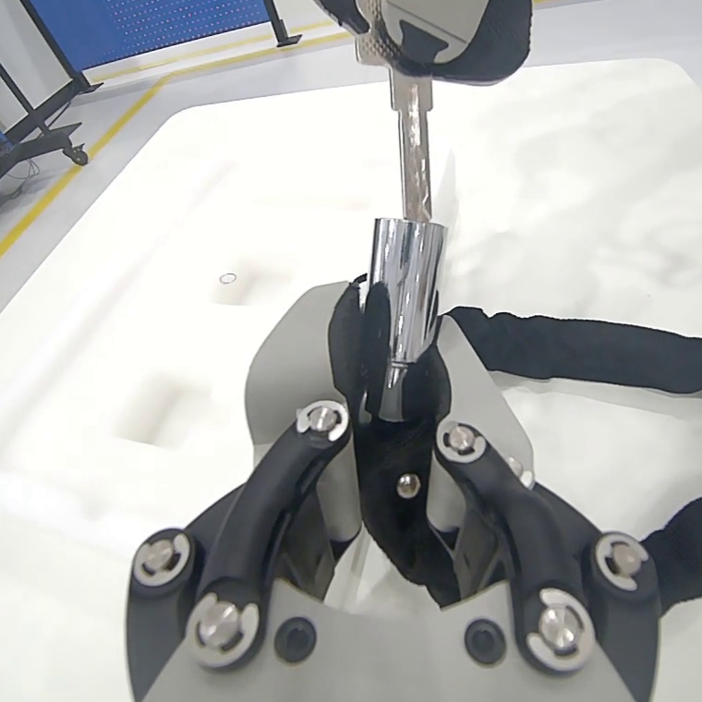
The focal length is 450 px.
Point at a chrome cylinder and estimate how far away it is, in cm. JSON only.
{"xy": [406, 248], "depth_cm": 10.8}
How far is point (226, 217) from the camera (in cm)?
32.9
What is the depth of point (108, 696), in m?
0.17
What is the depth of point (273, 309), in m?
0.26
